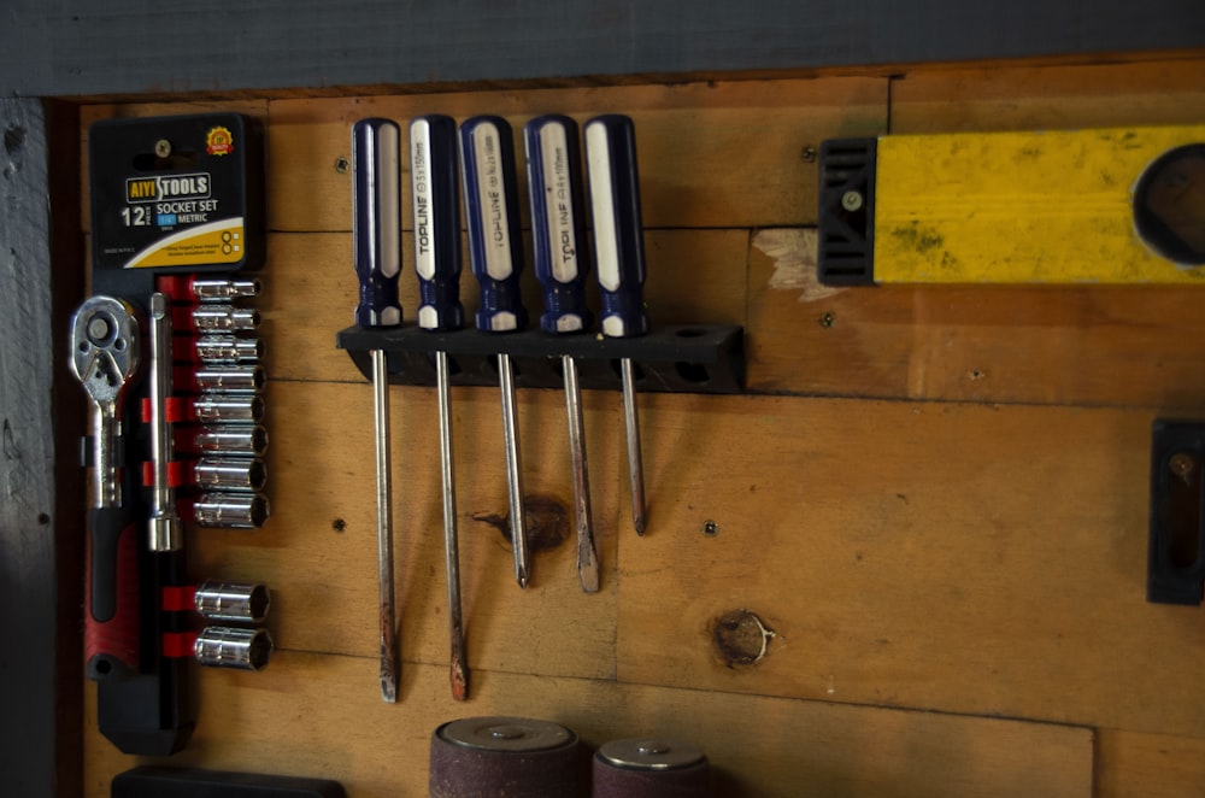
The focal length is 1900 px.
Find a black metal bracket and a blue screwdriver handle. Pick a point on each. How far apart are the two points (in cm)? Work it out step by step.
Black metal bracket: at (545, 353), depth ~ 83.6 cm
Blue screwdriver handle: at (616, 224), depth ~ 81.6 cm
Difference across the image ~ 6.3 cm
Depth difference = 83.6 - 81.6 = 2.0 cm
Total distance = sqrt(difference across the image**2 + depth difference**2) = sqrt(6.3**2 + 2.0**2) = 6.6 cm
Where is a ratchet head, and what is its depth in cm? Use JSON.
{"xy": [105, 347], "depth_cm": 91.3}
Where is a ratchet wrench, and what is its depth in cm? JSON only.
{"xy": [110, 517], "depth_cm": 90.9}
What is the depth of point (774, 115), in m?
0.844
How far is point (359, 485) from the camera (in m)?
0.913
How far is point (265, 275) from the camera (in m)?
0.921
